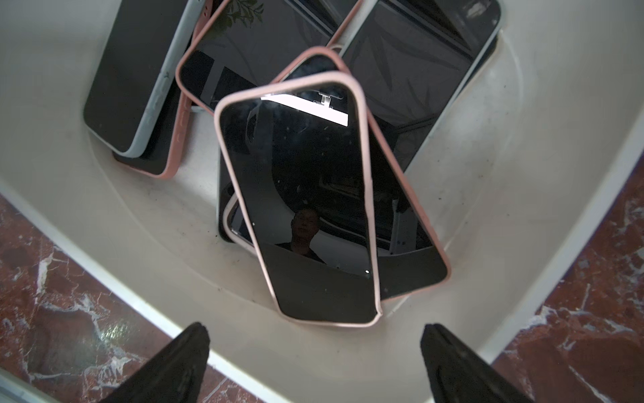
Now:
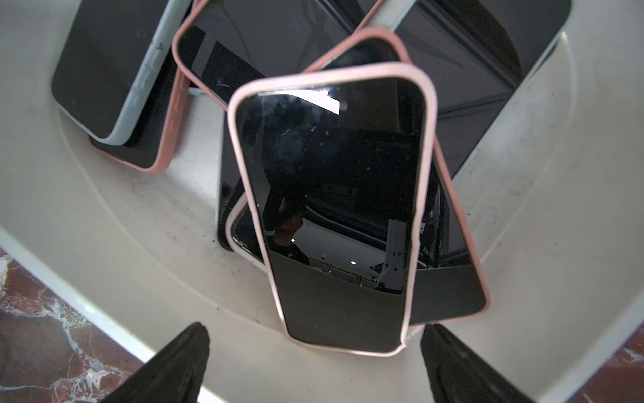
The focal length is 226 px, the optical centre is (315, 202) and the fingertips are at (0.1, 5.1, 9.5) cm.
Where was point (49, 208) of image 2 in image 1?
[83, 209]
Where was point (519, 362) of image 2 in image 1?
[471, 318]
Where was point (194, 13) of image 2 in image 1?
[193, 44]
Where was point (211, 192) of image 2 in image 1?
[212, 193]
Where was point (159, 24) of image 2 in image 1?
[166, 55]
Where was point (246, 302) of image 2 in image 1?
[244, 285]
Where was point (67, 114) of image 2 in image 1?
[96, 134]
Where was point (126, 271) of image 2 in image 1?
[143, 258]
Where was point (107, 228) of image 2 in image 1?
[128, 225]
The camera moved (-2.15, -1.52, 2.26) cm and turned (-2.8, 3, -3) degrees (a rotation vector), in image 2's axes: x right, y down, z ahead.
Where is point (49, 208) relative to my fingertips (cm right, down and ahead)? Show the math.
Same point in image 1: (83, 209)
Lens distortion: small
With the camera's turn undone = (83, 209) rotated by (2.8, -3, 3) degrees = (57, 185)
Shift in y = 185 − 208 = -23 px
Pixels from centre = 185 − 202 = -17 px
Depth = (focal length × move down − pixels from centre × move ahead) ÷ shift = (226 × (-1.52) − (-17) × 2.26) ÷ (-23) = (-343.52 − (-38.42)) ÷ (-23) = -305.1 ÷ (-23) = 13.3 cm
Right of the camera = (x − centre x) × depth ÷ focal length = (49 − 315) × 13.3 ÷ 226 = -15.7 cm
Down from the camera = (y − centre y) × depth ÷ focal length = (208 − 202) × 13.3 ÷ 226 = 0.4 cm
From the fingertips = (right, down, depth) − fingertips = (-15.7, 0.4, 13.3) − (0.1, 5.1, 9.5) = (-15.8, -4.7, 3.8) cm
Is that point where the fingertips would close? no
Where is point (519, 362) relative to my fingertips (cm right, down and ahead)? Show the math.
Same point in image 1: (471, 318)
Lens distortion: small
With the camera's turn undone = (471, 318) rotated by (2.8, -3, 3) degrees = (445, 308)
Shift in x = 445 − 519 = -74 px
Pixels from centre = 445 − 315 = 130 px
Depth = (focal length × move right − pixels from centre × move ahead) ÷ shift = (226 × (-2.15) − 130 × 2.26) ÷ (-74) = (-485.9 − 293.8) ÷ (-74) = -779.7 ÷ (-74) = 10.5 cm
Right of the camera ≈ 9.5 cm
Down from the camera ≈ 6.9 cm
From the fingertips = (right, down, depth) − fingertips = (9.5, 6.9, 10.5) − (0.1, 5.1, 9.5) = (9.4, 1.8, 1.0) cm
Is that point where the fingertips would close? no
